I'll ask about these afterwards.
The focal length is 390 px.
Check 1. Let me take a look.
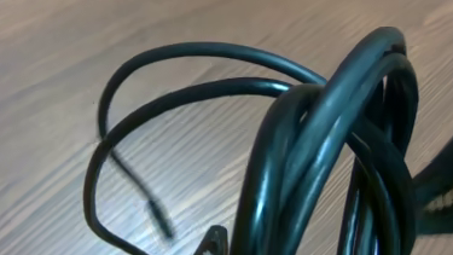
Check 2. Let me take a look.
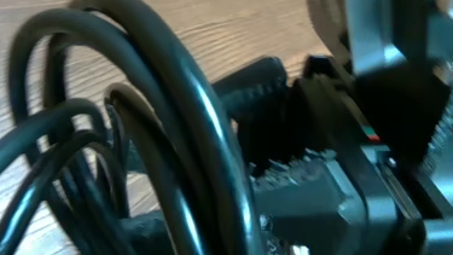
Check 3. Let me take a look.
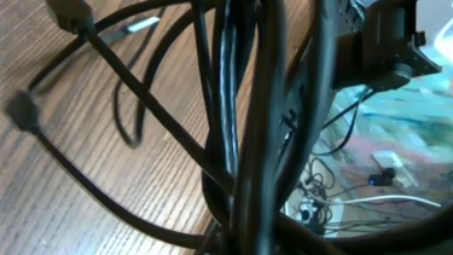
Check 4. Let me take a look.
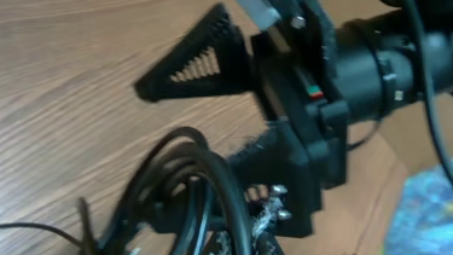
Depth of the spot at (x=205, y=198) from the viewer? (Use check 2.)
71 millimetres

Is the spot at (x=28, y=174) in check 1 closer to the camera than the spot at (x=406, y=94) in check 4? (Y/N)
N

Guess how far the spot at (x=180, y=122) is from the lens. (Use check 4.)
609 millimetres

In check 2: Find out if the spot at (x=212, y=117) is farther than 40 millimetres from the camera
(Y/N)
Y

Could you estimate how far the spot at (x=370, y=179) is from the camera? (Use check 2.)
109 millimetres

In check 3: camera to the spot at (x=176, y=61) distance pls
383 millimetres

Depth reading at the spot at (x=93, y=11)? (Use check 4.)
611 millimetres

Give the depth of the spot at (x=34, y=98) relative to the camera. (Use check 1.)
455 millimetres

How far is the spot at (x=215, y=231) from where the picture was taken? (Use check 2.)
69 millimetres

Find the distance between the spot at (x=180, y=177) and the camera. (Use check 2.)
74 millimetres

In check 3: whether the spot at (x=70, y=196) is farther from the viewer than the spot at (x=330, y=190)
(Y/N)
N

